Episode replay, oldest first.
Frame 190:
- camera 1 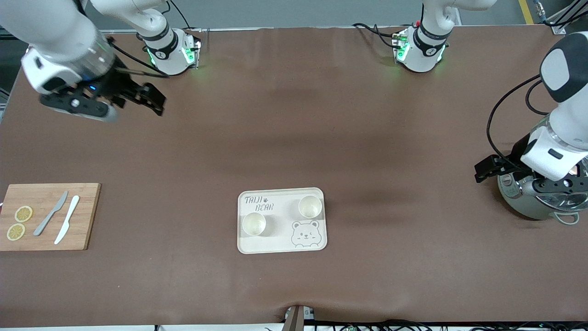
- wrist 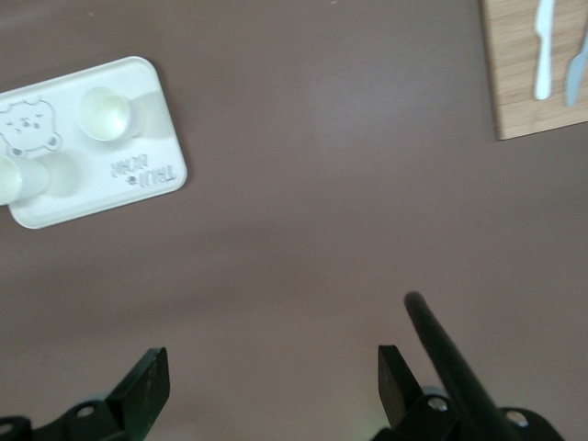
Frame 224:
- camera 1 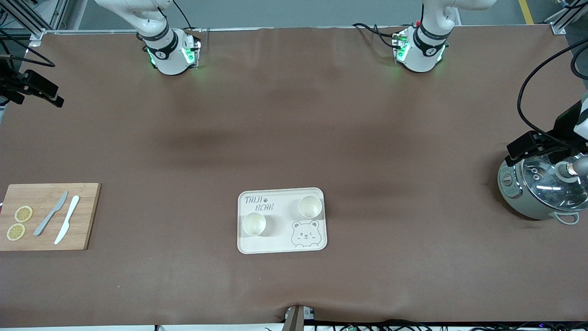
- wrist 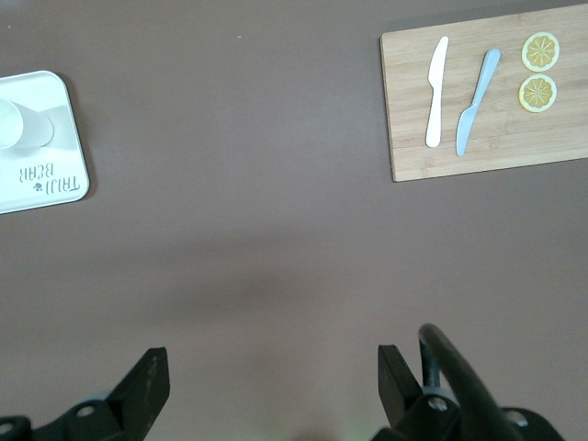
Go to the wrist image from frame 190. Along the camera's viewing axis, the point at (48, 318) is 64.4 cm out.
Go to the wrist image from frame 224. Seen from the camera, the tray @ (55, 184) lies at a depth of 62.2 cm.
